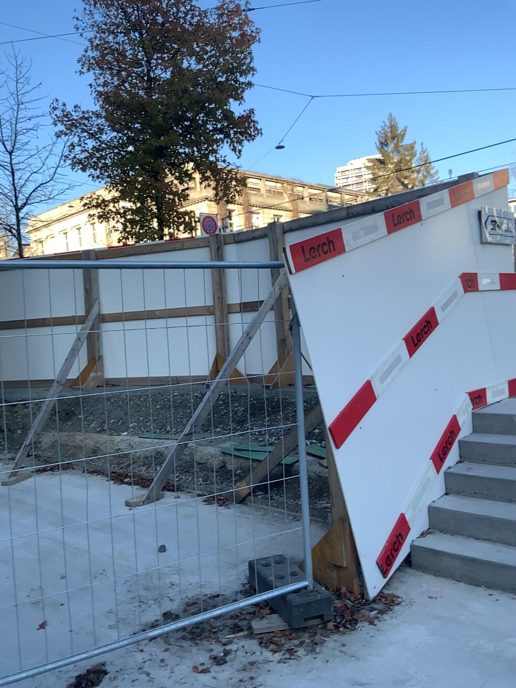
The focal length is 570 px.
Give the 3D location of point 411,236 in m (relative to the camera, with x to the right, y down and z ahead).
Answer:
(1.10, -0.71, 4.08)

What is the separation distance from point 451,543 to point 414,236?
6.84 feet

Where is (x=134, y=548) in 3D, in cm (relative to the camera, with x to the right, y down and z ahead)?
(-94, 162, 439)

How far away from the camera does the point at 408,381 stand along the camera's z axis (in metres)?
4.00

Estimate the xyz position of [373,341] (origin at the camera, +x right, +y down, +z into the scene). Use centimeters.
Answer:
(75, 3, 367)

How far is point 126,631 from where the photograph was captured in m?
3.19

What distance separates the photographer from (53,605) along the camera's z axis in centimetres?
353

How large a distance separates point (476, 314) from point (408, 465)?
5.03 feet

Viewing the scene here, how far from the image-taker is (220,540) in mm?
4434

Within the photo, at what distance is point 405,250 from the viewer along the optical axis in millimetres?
4035

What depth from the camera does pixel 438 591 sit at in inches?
134

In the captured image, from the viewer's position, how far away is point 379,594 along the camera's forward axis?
333 centimetres

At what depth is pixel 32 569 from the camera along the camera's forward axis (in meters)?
4.02

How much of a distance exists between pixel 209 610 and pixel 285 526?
5.74 ft

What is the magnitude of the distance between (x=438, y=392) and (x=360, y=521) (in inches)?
53.9

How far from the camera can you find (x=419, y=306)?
4164 millimetres

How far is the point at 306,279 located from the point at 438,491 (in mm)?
1970

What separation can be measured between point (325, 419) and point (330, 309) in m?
0.63
